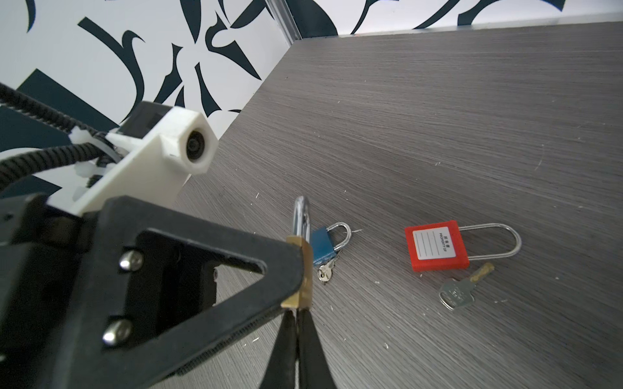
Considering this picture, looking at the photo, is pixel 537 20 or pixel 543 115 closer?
pixel 543 115

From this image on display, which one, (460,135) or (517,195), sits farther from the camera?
(460,135)

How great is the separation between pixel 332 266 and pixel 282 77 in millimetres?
456

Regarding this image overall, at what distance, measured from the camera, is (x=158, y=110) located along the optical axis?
0.137 meters

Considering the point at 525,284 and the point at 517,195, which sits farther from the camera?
the point at 517,195

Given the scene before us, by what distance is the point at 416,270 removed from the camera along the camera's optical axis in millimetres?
212

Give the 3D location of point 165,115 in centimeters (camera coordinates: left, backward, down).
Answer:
(8.1, -13.4, -4.7)

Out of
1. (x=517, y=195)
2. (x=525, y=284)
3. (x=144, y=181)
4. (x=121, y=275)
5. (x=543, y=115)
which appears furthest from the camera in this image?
(x=543, y=115)

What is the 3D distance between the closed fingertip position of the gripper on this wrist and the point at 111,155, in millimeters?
147

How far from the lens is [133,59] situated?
45.2cm

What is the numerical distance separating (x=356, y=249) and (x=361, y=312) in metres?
0.064

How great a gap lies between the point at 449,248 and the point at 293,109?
0.368m

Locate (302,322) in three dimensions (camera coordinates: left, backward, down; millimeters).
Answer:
(-2, -83, 44)

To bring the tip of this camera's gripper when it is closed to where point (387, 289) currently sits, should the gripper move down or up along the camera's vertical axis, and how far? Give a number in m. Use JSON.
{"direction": "down", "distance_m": 0.039}

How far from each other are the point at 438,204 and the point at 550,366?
0.137m

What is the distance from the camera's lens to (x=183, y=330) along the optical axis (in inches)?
2.89

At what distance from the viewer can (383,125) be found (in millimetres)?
324

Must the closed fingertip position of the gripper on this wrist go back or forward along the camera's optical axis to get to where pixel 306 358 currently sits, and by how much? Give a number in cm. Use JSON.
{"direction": "back", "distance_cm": 2.8}

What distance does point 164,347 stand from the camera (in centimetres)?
7.0

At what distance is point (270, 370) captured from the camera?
0.063 meters

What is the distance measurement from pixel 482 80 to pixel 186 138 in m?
0.354

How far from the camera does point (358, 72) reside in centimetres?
40.6

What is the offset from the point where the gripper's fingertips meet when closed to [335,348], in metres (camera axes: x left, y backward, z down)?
(-0.040, -0.130, 0.096)

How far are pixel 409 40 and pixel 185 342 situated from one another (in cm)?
48.8

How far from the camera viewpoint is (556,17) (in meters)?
0.280

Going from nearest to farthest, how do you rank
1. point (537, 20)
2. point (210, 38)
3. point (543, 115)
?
point (543, 115) → point (537, 20) → point (210, 38)

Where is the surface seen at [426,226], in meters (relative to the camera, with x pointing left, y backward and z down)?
(-0.127, -0.215, 0.028)
